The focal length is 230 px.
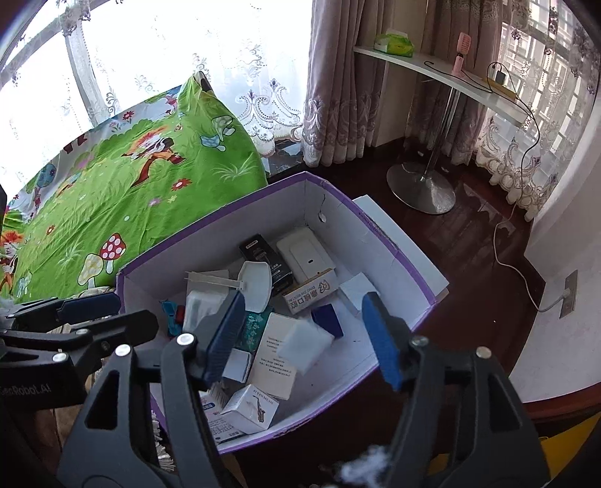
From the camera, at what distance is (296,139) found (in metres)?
1.173

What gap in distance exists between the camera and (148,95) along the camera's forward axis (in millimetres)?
558

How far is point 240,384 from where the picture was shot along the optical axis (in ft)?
0.735

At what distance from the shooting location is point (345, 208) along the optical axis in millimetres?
293

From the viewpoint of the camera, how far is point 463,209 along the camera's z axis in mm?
1138

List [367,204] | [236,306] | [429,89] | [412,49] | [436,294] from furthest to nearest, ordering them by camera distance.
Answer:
1. [429,89]
2. [412,49]
3. [367,204]
4. [436,294]
5. [236,306]

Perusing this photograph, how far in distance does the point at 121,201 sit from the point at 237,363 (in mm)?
333

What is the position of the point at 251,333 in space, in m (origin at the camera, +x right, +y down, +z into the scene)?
(-0.066, 0.128, 0.269)

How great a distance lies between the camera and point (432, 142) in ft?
4.123

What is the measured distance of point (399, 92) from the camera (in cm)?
105.2

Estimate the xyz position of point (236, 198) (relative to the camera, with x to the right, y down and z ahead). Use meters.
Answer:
(-0.091, -0.046, 0.300)

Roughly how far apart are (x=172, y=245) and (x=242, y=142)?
203 millimetres

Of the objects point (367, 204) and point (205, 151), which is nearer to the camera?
point (205, 151)

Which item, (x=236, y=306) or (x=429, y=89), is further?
(x=429, y=89)

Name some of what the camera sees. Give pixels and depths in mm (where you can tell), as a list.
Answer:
- metal stand [443,125]: 844 mm
- green cartoon-print cushion [124,180]: 352 mm
- black carton [263,255]: 324 mm
- blurred white block [306,344]

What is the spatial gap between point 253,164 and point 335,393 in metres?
0.320

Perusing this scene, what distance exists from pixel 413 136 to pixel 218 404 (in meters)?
1.688

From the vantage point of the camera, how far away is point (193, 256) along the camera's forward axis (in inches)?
11.61
